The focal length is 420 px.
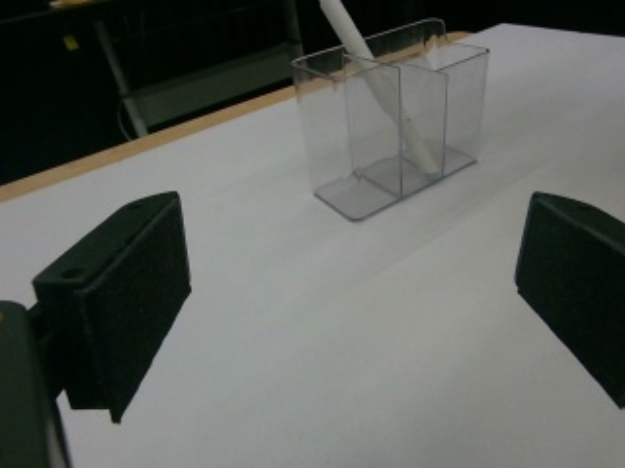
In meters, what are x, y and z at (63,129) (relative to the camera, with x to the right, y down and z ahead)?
(-0.989, -0.416, 1.693)

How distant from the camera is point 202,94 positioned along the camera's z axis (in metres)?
1.73

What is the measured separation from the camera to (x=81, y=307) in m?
0.07

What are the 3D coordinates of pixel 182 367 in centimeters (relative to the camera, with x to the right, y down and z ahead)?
(-6.6, 6.8, 21.7)

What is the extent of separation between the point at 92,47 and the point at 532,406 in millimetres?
1797

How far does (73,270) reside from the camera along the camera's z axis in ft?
0.23

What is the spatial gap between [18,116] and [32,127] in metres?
0.06

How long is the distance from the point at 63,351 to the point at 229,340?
0.537ft

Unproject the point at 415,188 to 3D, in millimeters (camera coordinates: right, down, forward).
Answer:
(77, -34, 314)

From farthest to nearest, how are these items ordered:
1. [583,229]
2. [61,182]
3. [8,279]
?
[61,182], [8,279], [583,229]

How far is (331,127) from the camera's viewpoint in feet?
0.94

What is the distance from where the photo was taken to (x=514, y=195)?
0.978 ft

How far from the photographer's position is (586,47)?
1.784 ft

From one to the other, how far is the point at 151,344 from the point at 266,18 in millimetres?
1924

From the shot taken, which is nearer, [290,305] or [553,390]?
[553,390]

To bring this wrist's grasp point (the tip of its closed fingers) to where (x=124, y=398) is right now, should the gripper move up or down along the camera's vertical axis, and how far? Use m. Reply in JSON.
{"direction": "down", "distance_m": 0.023}

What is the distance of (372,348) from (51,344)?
0.16m

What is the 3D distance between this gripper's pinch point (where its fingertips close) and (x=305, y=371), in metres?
0.11

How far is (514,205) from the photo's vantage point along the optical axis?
28.8cm

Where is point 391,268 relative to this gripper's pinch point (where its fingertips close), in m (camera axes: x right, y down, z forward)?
(0.035, 0.014, 0.143)

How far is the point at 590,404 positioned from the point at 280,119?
40.7 centimetres

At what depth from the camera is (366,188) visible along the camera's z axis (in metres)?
0.29

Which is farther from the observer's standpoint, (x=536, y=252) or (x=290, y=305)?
(x=290, y=305)

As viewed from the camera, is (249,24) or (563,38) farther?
(249,24)

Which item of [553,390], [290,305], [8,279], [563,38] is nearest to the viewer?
[553,390]

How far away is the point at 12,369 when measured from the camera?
0.176 feet

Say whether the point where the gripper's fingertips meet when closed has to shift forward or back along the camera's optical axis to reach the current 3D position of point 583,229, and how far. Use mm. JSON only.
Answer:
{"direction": "back", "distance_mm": 34}
